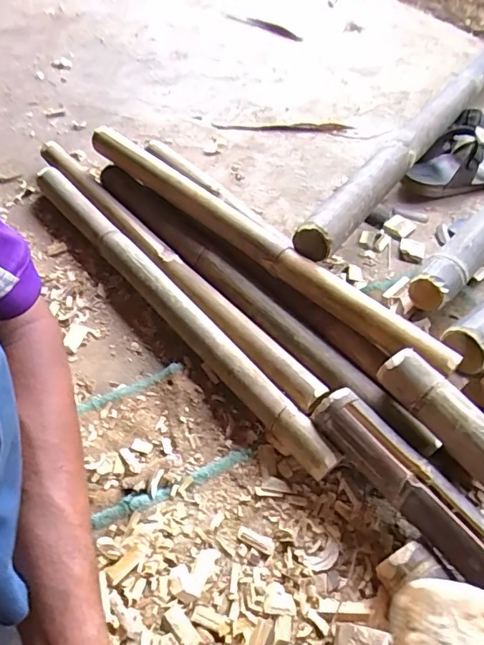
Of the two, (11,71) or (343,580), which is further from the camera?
(11,71)

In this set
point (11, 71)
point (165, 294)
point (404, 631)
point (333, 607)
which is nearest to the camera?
point (404, 631)

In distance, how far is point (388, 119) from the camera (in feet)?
3.45

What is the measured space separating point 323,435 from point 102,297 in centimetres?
36.7

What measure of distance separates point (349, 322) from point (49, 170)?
0.56 m

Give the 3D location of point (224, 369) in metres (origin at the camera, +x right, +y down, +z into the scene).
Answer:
(-0.022, 0.058, 0.596)

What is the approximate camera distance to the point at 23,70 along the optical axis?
1.08 meters

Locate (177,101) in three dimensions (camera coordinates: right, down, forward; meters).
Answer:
(-0.136, -0.466, 1.023)

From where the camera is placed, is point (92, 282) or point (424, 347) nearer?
point (424, 347)

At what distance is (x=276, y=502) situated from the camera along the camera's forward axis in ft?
1.75

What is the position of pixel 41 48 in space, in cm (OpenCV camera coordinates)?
(-46.9, -64.1, 113.5)

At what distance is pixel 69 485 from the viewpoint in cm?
29.9

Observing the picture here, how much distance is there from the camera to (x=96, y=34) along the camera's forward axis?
1.21 m

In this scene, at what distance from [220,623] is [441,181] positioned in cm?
77.4

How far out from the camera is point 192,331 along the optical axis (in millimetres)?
624

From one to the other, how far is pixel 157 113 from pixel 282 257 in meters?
0.54

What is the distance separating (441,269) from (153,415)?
444mm

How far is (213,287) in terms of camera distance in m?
0.68

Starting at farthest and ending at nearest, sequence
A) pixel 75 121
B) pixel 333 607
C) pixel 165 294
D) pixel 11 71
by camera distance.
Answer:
pixel 11 71 > pixel 75 121 > pixel 165 294 > pixel 333 607

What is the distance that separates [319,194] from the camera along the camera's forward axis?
2.861ft

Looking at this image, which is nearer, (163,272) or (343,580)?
(343,580)

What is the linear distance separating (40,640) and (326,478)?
0.36 metres

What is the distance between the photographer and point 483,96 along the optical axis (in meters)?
1.09
